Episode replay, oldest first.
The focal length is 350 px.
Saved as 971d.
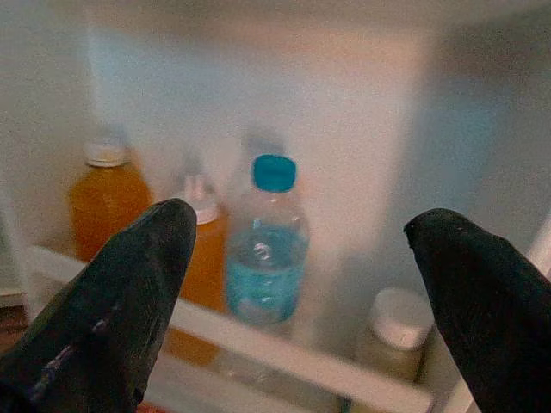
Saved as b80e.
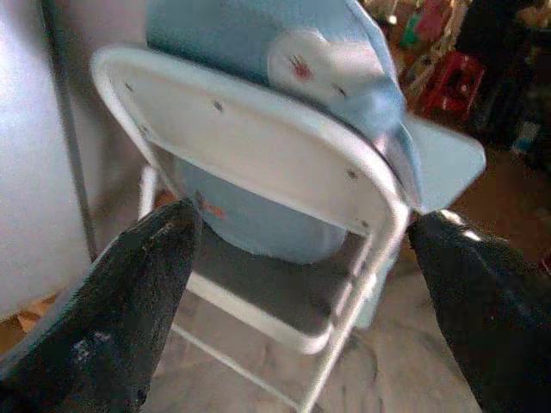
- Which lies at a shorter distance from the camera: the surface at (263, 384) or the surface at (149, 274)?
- the surface at (149, 274)
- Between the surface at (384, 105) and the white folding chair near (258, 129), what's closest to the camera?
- the surface at (384, 105)
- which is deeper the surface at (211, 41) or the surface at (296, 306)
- the surface at (296, 306)
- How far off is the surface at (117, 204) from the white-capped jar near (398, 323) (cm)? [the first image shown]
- 22.1 cm
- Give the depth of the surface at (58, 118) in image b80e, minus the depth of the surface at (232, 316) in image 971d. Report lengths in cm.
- 31.6 cm
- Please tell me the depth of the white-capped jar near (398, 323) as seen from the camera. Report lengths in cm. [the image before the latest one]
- 20.7 cm
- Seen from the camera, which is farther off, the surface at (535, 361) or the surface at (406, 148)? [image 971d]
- the surface at (406, 148)
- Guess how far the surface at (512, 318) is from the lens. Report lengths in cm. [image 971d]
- 6.2 cm
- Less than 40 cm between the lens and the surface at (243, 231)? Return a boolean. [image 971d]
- true
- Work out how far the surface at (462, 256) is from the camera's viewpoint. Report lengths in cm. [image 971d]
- 7.4 cm
